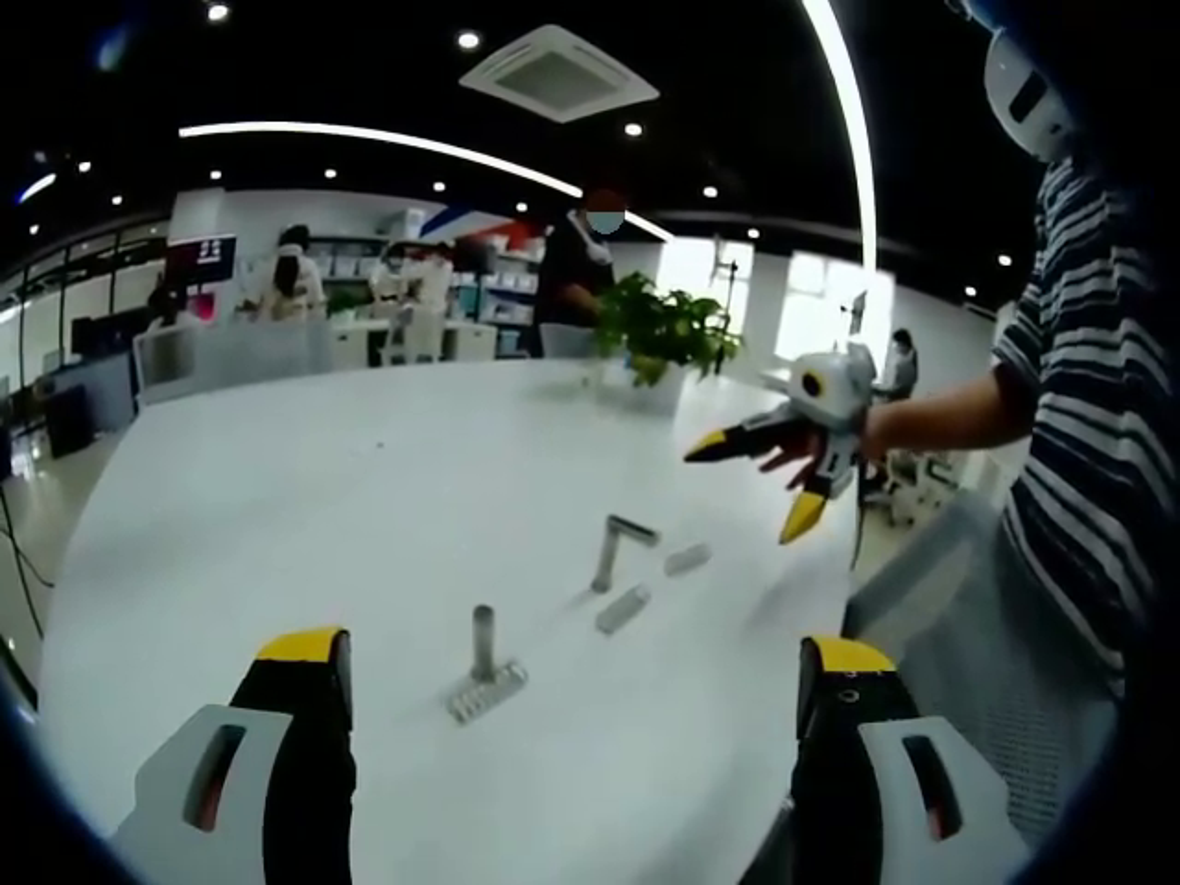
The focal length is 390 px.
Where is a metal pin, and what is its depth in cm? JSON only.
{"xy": [616, 526], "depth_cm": 29.3}
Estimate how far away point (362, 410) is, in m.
0.660
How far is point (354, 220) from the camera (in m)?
3.640
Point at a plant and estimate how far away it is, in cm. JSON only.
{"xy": [673, 327], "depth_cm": 84.3}
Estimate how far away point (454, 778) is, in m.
0.140
